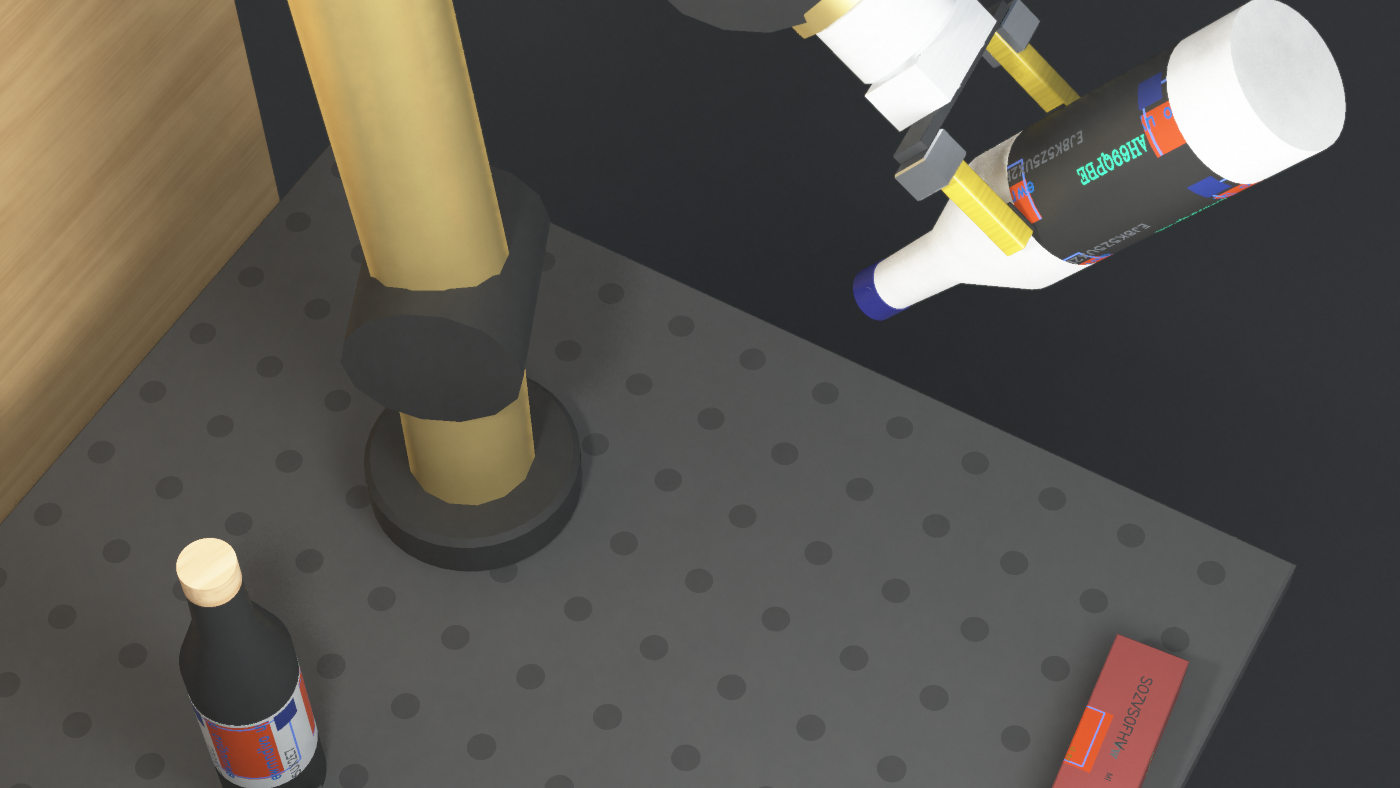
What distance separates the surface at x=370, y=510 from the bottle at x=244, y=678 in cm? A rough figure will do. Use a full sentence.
Measured in 3D, the distance from the surface at x=370, y=510 to the bottle at x=244, y=678 is 25 centimeters.
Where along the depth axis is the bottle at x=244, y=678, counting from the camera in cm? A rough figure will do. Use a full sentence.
Along the camera's viewing axis, the bottle at x=244, y=678 is 132 centimeters out.
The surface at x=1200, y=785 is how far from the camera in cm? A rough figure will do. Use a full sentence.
The range from the camera to the surface at x=1200, y=785 is 228 centimeters.
